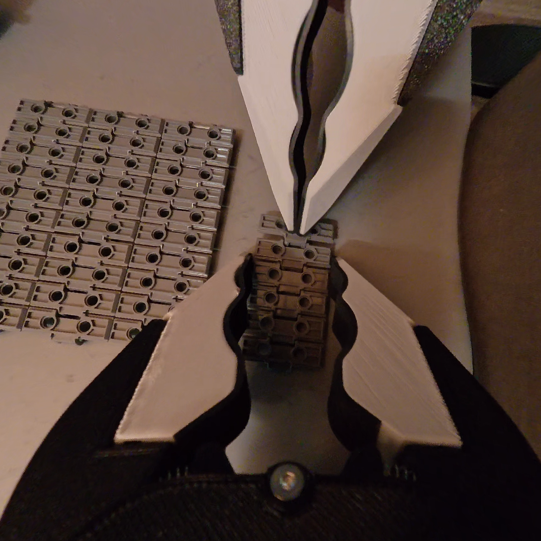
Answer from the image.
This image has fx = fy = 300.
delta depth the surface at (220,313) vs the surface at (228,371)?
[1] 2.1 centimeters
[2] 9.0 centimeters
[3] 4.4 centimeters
1

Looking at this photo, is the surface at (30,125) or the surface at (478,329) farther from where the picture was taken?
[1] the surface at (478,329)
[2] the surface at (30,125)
2

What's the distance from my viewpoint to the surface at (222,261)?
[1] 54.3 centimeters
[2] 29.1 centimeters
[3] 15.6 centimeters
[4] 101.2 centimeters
3

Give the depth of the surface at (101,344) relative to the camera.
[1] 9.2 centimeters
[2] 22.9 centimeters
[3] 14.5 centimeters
3

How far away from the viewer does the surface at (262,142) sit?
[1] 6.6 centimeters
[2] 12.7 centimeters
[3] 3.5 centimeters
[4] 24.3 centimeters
2

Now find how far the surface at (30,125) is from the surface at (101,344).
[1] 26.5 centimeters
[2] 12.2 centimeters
2

